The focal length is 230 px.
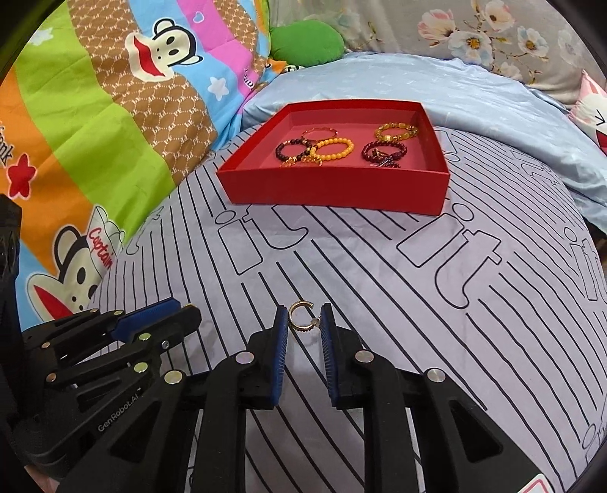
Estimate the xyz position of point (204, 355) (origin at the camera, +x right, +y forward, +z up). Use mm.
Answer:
(-81, 166, -82)

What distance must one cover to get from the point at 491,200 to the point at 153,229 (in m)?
0.44

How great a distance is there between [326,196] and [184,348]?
19.4 cm

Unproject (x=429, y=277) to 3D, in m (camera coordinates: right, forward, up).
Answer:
(0.099, 0.167, -0.018)

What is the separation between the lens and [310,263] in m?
0.20

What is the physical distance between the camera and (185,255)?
0.24 meters

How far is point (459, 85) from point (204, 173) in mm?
682

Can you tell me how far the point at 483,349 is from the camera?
0.399ft

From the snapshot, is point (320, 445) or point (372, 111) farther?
point (372, 111)

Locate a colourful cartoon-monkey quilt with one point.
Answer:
(95, 125)

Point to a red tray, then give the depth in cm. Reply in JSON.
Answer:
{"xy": [337, 187], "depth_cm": 21.3}

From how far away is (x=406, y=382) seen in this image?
0.07 meters

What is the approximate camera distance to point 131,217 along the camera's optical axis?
304 millimetres

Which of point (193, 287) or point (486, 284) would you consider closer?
point (486, 284)

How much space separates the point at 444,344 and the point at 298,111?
0.42 meters

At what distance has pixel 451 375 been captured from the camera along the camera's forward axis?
120mm

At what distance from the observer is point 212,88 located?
0.38 metres

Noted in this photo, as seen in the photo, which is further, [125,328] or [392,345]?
[392,345]

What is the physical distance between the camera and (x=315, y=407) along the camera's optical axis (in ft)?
0.43
